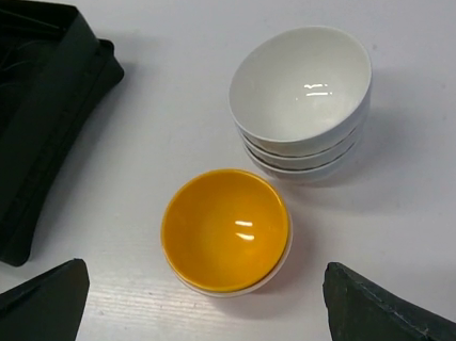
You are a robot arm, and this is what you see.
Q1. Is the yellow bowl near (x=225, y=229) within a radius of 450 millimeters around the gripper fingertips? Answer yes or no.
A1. yes

